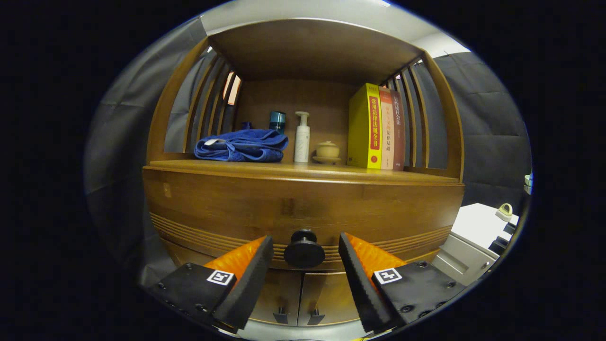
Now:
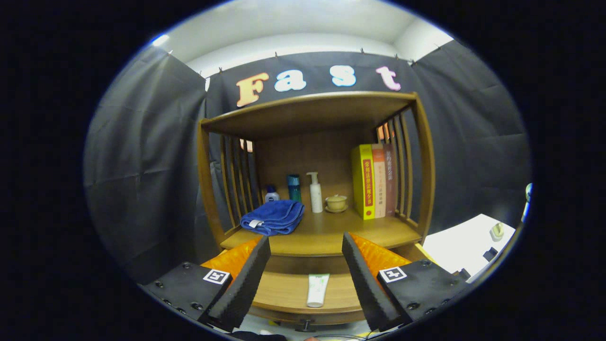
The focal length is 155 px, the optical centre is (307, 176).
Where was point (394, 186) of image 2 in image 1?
[402, 133]
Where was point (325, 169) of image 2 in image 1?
[318, 115]
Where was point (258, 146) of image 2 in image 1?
[245, 86]
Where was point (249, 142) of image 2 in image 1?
[238, 78]
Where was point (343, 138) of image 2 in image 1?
[343, 88]
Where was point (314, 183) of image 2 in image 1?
[303, 125]
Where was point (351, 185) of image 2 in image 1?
[345, 138]
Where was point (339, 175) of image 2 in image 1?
[333, 124]
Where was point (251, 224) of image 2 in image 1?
[207, 142]
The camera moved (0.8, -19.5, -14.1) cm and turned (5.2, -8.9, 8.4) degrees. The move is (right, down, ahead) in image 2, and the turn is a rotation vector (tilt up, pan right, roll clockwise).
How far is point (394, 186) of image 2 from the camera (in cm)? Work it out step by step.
Match in image 1: (402, 133)
Lens distortion: too large to triangulate
Estimated depth: about 48.5 cm
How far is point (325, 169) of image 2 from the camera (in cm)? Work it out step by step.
Match in image 1: (318, 115)
Lens distortion: too large to triangulate
Estimated depth: about 71.9 cm
